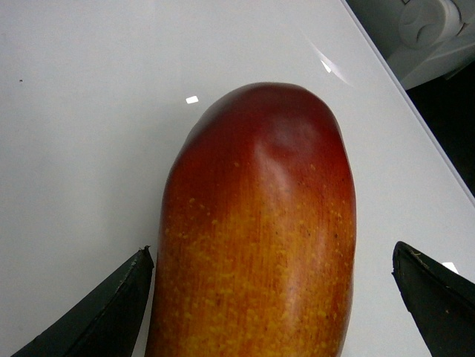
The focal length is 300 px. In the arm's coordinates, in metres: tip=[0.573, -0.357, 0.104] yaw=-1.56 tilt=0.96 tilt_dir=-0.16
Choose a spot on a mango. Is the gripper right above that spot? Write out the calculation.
Mango: pixel (259, 237)
Spot straight below the gripper: (270, 252)
Gap right in the picture: about -0.013 m
Gap up in the picture: about -0.003 m
Picture right, in the arm's axes = (cos(yaw), sin(yaw)) = (cos(-1.56), sin(-1.56)) = (0.011, -1.000)
Picture up, in the arm's axes = (-sin(yaw), cos(yaw)) = (1.000, 0.011)
Move = gap right * picture right + gap up * picture up = -0.013 * (0.011, -1.000) + (-0.003) * (1.000, 0.011) = (-0.003, 0.013) m
Target = tip + move = (0.573, -0.357) + (-0.003, 0.013) = (0.570, -0.344) m
Length of the move = sqrt((-0.003)^2 + 0.013^2) = 0.013 m
Lined up (within 0.02 m)? 0.013 < 0.02, so yes
